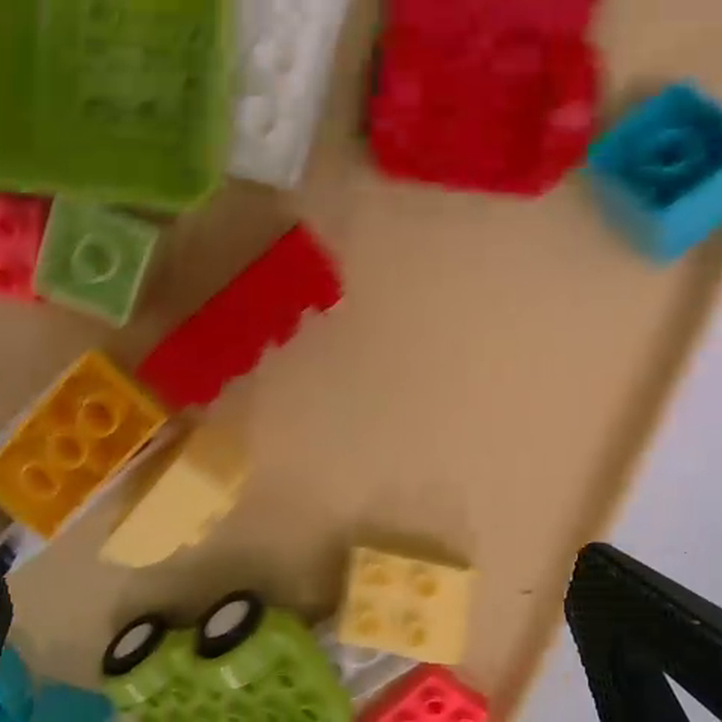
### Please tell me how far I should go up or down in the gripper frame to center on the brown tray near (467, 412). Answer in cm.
Down: 3.3 centimetres

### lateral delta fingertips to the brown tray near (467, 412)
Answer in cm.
Right: 6.2 centimetres

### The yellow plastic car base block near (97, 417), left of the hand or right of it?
Left

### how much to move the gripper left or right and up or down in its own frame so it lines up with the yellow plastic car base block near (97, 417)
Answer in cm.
Left: 6.2 centimetres and down: 2.5 centimetres

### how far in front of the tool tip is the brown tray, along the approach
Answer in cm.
10.9 centimetres

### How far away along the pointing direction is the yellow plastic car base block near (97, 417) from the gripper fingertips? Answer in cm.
9.2 centimetres

